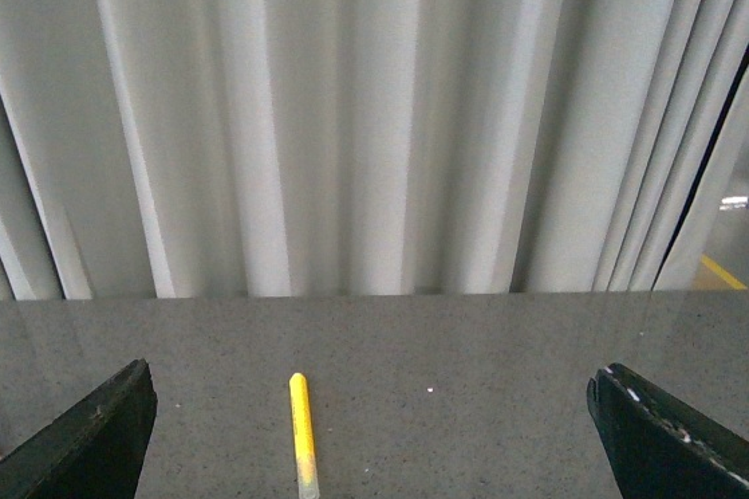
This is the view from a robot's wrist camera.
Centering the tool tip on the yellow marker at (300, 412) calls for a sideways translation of 0.027 m to the left.
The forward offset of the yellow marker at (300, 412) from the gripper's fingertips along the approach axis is 0.265 m.
